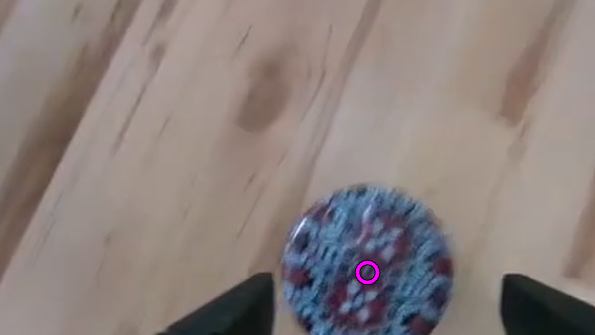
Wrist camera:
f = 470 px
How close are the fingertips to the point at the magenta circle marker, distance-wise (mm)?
About 51mm.

